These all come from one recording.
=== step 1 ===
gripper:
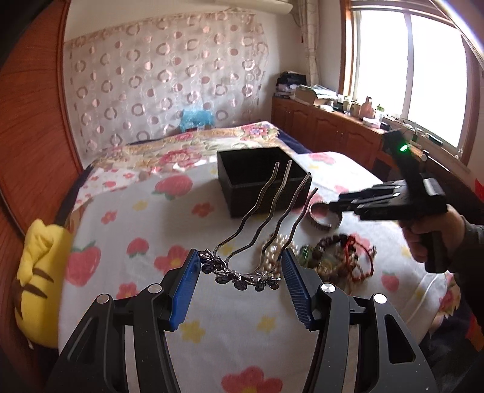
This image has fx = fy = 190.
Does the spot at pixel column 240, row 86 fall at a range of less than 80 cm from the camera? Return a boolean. false
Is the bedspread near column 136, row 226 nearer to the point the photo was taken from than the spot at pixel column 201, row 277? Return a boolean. false
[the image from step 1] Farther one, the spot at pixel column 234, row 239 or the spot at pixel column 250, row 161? spot at pixel column 250, row 161
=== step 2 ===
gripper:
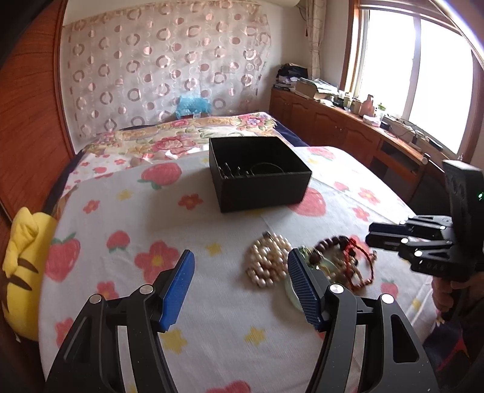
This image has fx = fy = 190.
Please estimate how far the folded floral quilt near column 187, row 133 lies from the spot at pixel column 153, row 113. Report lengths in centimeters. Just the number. 94.3
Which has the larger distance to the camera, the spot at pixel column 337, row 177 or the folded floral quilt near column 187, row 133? folded floral quilt near column 187, row 133
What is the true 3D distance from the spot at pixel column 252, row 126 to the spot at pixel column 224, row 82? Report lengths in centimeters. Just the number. 94.4
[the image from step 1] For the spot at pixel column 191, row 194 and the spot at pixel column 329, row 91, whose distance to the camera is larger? spot at pixel column 329, row 91
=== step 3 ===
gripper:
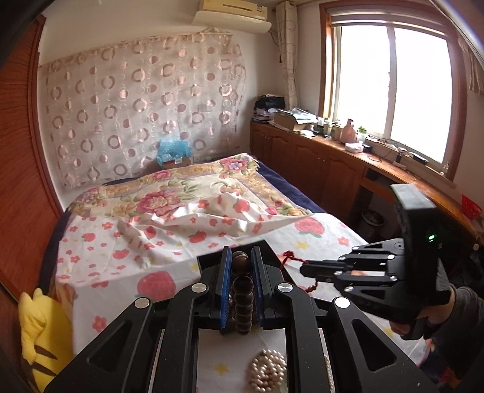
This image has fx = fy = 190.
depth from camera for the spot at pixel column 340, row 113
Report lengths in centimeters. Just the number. 160.5
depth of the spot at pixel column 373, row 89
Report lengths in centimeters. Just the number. 115.3
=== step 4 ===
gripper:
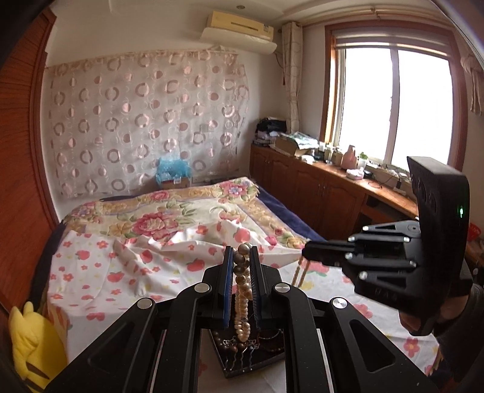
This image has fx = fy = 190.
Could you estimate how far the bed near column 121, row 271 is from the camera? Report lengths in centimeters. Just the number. 61.6
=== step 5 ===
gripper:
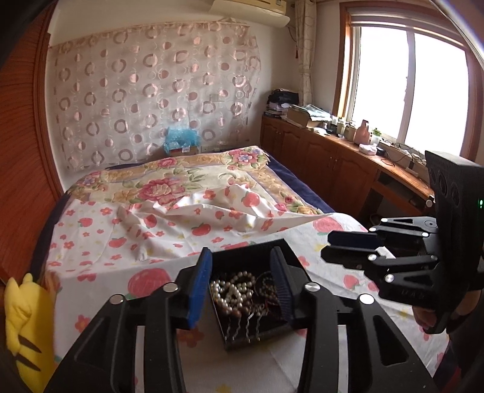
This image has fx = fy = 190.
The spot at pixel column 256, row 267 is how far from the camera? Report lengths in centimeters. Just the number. 27.9
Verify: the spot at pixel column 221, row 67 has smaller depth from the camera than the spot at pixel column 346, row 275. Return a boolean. false
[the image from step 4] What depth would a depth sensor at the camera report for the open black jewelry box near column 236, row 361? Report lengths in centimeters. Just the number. 19.6
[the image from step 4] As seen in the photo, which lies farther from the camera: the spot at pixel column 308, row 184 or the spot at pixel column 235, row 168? spot at pixel column 235, row 168
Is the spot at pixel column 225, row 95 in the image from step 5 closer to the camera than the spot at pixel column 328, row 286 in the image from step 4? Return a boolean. false
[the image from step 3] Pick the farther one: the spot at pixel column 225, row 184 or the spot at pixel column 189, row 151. spot at pixel column 189, row 151
